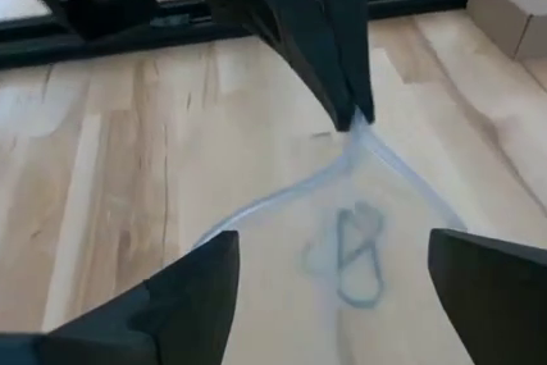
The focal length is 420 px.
Question: The small cardboard box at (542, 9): nearer than 27 inches to the end effector's fingertips? Return a boolean.
Answer: true

Question: The bag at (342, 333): nearer than 15 inches to the end effector's fingertips? Return a boolean.
Answer: true

